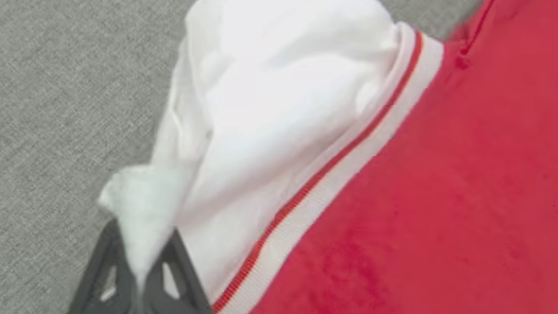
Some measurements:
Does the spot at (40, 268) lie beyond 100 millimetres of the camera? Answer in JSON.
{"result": true}

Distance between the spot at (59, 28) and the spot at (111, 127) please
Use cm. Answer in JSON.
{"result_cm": 5.5}

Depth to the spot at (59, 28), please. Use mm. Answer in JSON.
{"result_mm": 209}

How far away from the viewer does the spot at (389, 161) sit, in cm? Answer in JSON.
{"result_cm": 19.6}

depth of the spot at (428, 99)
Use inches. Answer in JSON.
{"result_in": 8.0}

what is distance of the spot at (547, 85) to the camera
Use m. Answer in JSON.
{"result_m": 0.213}

